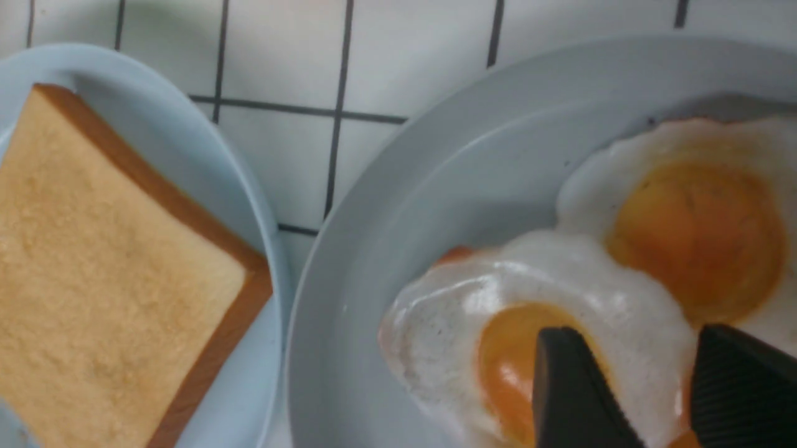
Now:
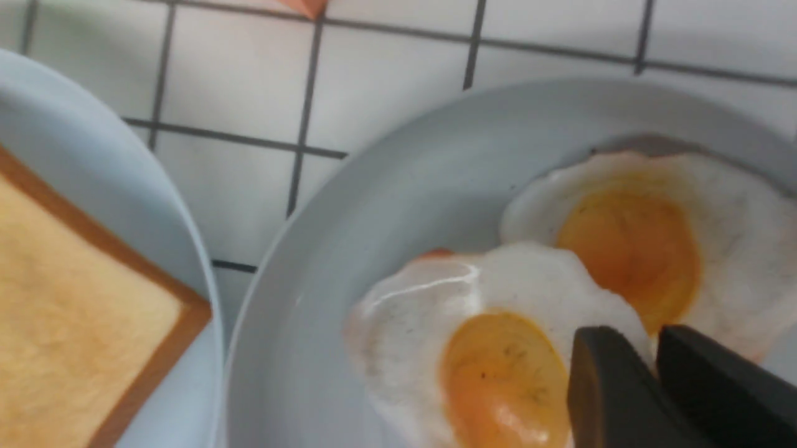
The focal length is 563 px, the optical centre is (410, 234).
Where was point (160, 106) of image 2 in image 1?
[221, 82]
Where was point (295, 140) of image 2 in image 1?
[333, 106]
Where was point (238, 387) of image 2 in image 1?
[294, 345]
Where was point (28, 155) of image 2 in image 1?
[124, 139]
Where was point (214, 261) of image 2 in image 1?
[275, 228]
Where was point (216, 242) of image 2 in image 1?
[276, 210]
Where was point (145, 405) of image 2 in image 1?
[230, 356]
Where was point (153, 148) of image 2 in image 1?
[217, 122]
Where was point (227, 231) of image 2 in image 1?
[285, 199]
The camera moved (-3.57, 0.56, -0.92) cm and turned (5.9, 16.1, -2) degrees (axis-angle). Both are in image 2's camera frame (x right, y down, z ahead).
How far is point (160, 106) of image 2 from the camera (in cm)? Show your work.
In image 1: (221, 82)
Lens distortion: small
With the camera's turn undone = (221, 82) rotated by (-5.9, -16.1, 2) degrees = (34, 115)
Parallax in x = 34 − 160 = -126 px
Pixels from centre = 34 − 410 = -376 px
Depth = (focal length × move right − pixels from centre × move ahead) / parallax = (563 × (-3.57) − (-376) × (-0.92)) / (-126) = (-2009.91 − 345.92) / (-126) = -2355.83 / (-126) = 18.7 cm
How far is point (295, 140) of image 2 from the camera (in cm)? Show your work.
In image 1: (333, 106)
Lens distortion: small
With the camera's turn undone = (333, 106) rotated by (-5.9, -16.1, 2) degrees = (168, 153)
Parallax in x = 168 − 295 = -127 px
Pixels from centre = 168 − 410 = -242 px
Depth = (focal length × move right − pixels from centre × move ahead) / parallax = (563 × (-3.57) − (-242) × (-0.92)) / (-127) = (-2009.91 − 222.64) / (-127) = -2232.55 / (-127) = 17.6 cm
